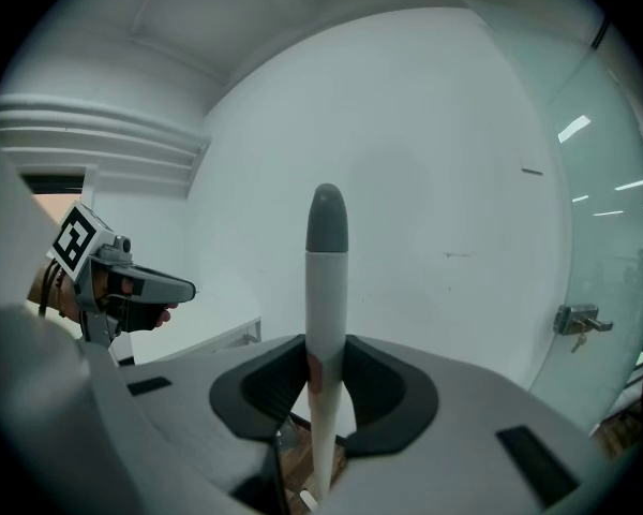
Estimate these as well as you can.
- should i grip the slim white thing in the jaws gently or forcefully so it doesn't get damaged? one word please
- gently
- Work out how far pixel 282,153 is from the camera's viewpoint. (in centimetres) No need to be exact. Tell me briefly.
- Close to 67 centimeters.
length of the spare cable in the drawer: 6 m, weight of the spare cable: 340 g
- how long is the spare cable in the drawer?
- the spare cable is 6 m long.
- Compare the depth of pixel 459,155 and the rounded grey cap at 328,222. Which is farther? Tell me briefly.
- Pixel 459,155 is deeper.
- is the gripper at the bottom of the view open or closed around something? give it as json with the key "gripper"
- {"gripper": "closed"}
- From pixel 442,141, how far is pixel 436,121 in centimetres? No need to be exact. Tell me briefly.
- It's about 8 centimeters.
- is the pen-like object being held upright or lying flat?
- it's being held upright.
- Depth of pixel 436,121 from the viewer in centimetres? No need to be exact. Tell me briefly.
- Approximately 36 centimeters.
